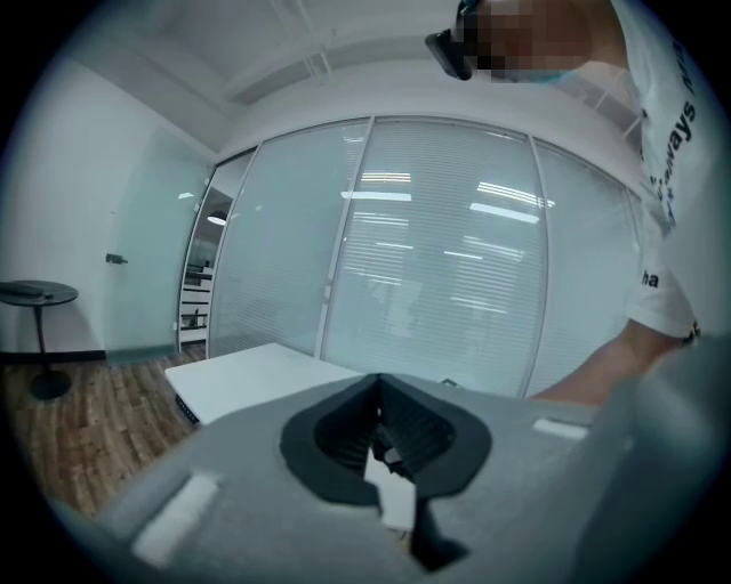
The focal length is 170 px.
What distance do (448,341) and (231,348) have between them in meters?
1.350

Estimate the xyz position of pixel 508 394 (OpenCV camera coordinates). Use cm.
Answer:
(64.0, 47.6, 59.3)

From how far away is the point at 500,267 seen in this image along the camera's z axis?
0.682 metres

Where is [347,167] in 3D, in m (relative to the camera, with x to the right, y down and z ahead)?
(-0.133, -0.765, 0.924)

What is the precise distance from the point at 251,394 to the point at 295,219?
3.043 ft

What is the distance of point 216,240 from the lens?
8.953 ft

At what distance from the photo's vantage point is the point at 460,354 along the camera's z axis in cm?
67.3

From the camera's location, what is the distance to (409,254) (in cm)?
77.5

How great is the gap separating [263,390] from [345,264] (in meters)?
0.643

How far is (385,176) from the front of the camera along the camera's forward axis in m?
0.856

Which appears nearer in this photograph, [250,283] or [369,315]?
[369,315]

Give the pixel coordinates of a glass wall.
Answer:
[457,275]

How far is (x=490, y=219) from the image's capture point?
712 mm

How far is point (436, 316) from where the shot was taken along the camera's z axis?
0.717 m

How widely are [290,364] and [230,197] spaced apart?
2579 millimetres

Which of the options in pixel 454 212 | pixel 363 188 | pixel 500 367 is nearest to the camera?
pixel 500 367

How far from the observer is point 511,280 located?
66.6cm

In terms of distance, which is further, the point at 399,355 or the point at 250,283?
the point at 250,283
